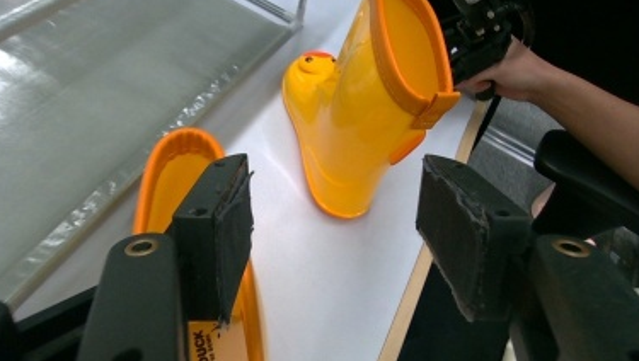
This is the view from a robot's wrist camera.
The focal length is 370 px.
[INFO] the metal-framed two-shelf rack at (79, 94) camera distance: 37.8 centimeters
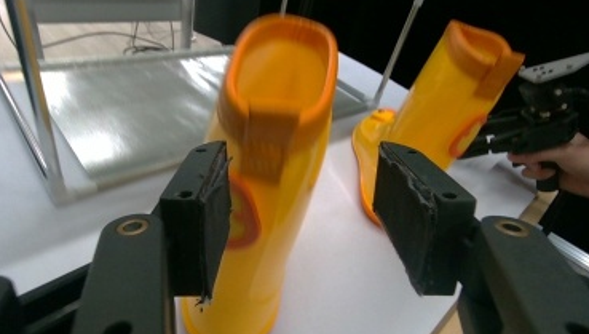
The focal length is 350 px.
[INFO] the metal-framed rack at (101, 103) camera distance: 41.3 centimeters
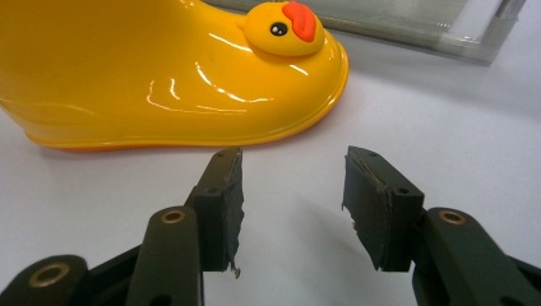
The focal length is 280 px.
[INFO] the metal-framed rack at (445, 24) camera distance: 20.4 centimeters
